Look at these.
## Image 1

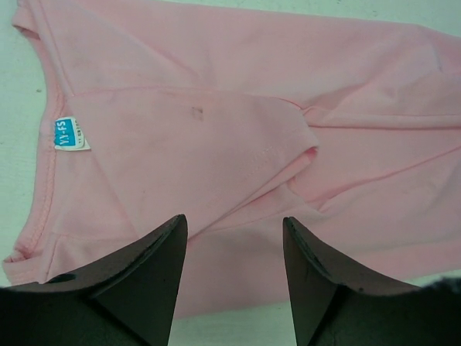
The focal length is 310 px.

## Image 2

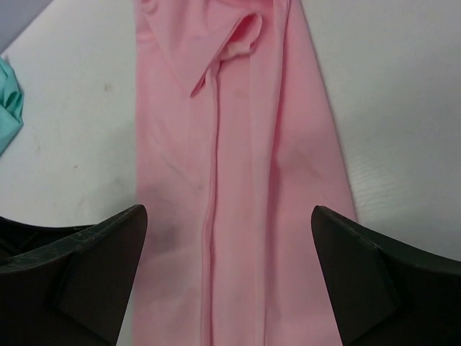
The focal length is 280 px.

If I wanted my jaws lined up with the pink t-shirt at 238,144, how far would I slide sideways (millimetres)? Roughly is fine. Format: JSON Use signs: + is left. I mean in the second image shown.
{"left_mm": -12}
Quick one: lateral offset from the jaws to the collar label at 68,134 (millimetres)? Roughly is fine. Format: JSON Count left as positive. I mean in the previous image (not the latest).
{"left_mm": 130}
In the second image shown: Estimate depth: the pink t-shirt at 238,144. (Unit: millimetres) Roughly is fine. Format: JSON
{"answer_mm": 281}
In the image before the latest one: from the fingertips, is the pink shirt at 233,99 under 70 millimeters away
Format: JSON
{"answer": false}
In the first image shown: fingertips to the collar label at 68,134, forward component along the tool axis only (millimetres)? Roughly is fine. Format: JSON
{"answer_mm": 91}
